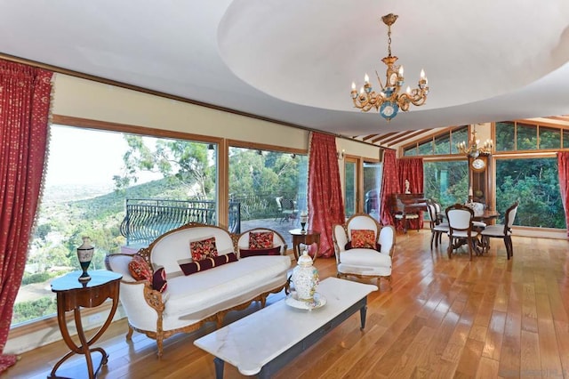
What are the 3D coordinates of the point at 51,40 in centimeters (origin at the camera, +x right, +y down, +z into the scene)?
(-180, -115, 232)

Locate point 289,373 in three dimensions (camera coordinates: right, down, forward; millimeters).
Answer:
(38, 1442, 2357)

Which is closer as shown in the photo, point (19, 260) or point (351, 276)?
point (19, 260)

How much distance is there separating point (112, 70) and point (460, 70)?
3999 millimetres

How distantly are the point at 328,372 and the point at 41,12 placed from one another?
3.24 m

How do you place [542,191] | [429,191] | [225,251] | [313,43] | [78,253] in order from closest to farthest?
[78,253] → [313,43] → [225,251] → [542,191] → [429,191]

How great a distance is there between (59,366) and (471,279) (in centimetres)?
518

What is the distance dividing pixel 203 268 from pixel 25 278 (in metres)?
1.64

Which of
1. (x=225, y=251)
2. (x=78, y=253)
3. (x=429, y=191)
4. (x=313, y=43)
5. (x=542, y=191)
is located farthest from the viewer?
(x=429, y=191)

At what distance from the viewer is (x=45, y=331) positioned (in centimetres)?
287

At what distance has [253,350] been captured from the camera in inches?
76.2

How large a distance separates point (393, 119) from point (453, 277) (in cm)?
278

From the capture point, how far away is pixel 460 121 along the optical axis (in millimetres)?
5469

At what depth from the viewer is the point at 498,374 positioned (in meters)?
2.31

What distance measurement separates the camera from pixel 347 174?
7.73 metres

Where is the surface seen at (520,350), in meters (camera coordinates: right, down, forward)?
(2.09, 1.42, 2.66)

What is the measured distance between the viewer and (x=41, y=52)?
8.33 feet

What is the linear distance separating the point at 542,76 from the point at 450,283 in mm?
2905

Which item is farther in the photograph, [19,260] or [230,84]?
[230,84]

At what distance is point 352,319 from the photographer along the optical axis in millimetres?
3252

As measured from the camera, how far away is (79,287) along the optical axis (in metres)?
2.20

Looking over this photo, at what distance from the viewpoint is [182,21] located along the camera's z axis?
82.0 inches
